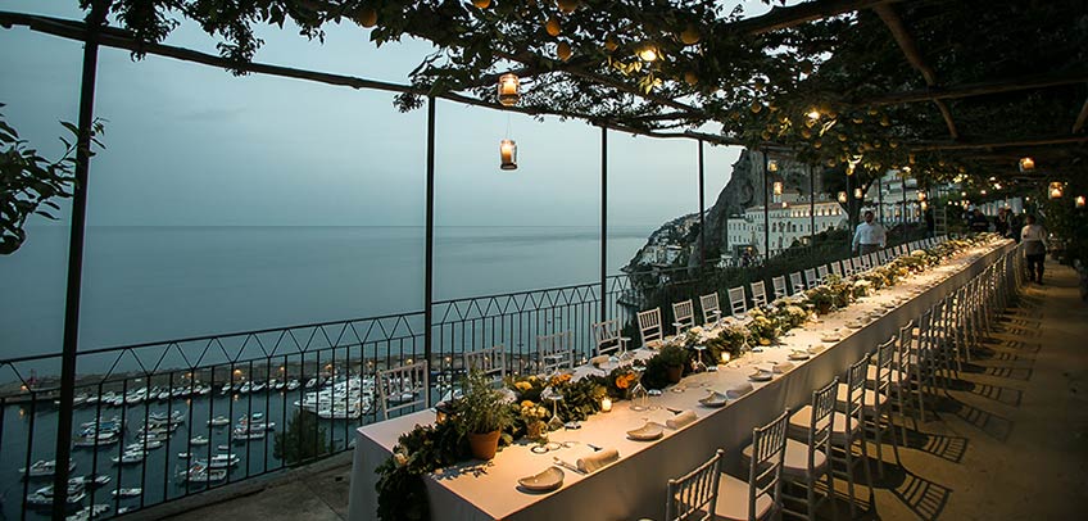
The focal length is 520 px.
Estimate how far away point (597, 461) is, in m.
2.311
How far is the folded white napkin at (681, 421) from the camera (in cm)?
283.9
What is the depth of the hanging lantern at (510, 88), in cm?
348.6
